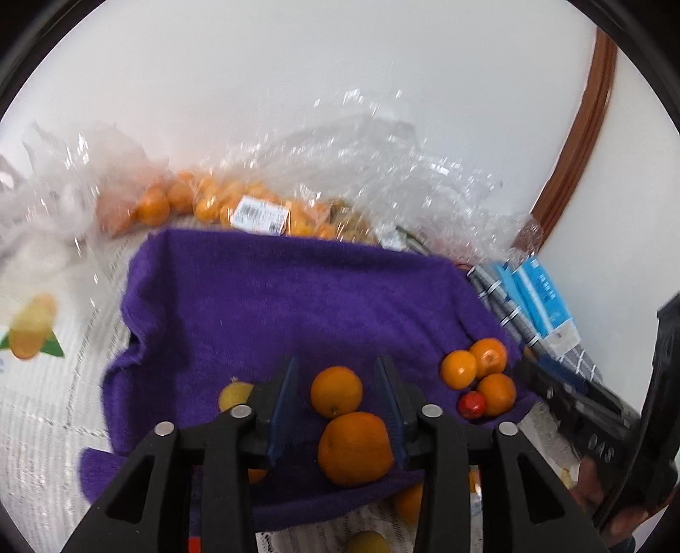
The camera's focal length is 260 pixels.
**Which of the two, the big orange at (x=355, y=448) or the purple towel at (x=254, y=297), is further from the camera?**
The purple towel.

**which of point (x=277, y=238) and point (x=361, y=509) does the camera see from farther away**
Point (x=277, y=238).

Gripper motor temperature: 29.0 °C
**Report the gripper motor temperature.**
The gripper motor temperature is 29.0 °C.

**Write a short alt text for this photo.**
A gripper reaches toward citrus fruit on a purple cloth, with bagged fruit behind it.

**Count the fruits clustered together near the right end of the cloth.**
Four fruits

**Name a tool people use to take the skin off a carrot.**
A vegetable peeler

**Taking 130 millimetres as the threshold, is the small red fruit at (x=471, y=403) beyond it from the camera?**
Yep.

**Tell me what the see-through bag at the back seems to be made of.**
Thin plastic

